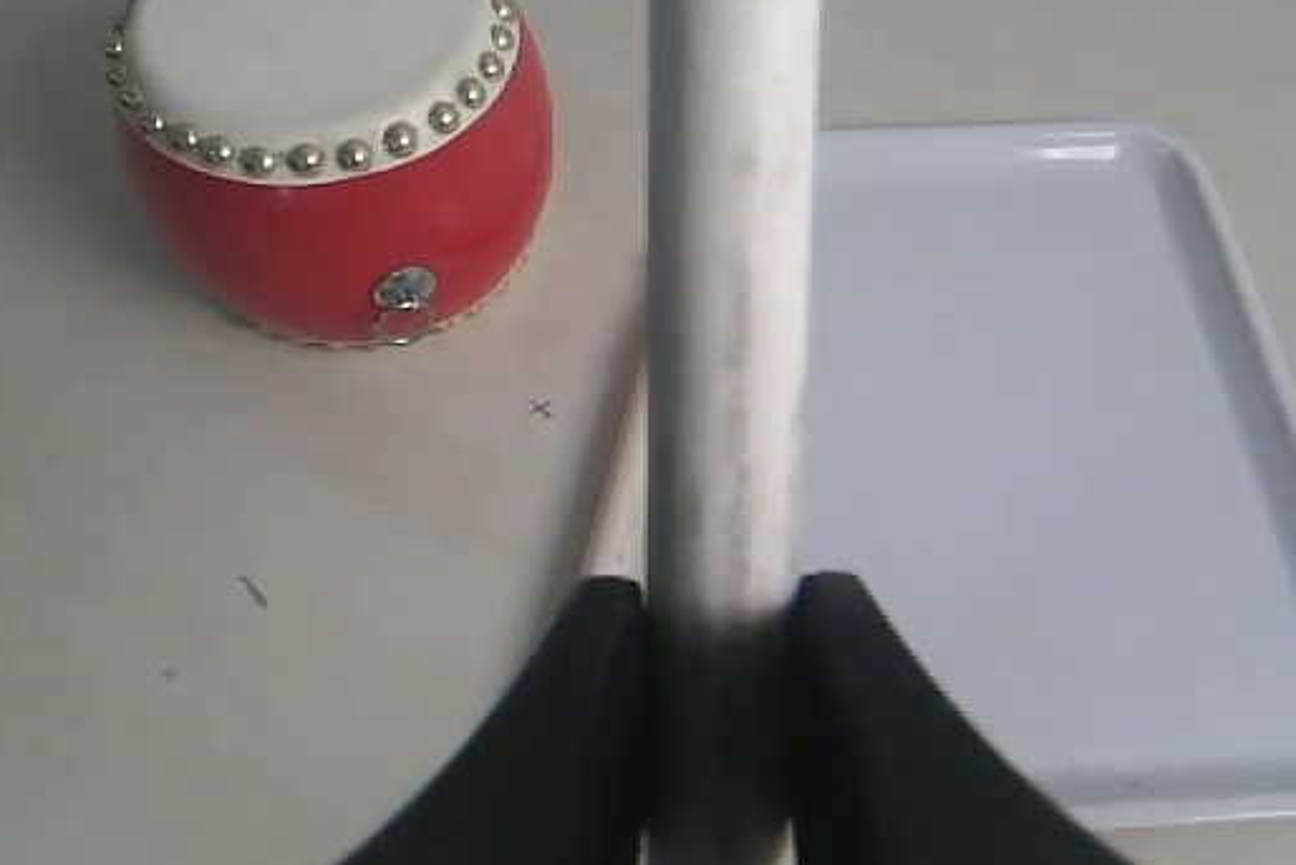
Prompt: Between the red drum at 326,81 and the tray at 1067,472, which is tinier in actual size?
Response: The red drum

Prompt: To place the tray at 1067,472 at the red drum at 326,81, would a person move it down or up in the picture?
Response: Up

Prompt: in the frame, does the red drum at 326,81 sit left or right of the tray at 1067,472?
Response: Left

